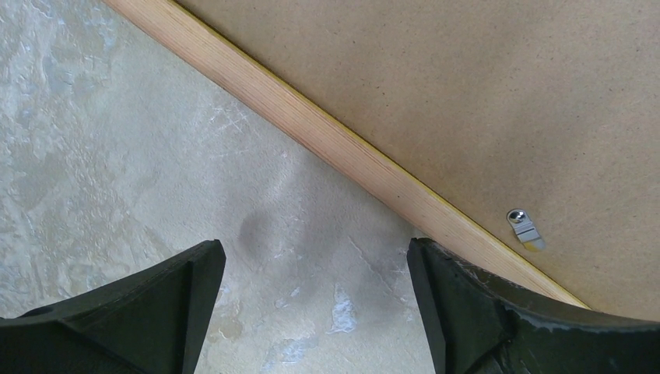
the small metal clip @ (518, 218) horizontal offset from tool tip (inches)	right by 3.3
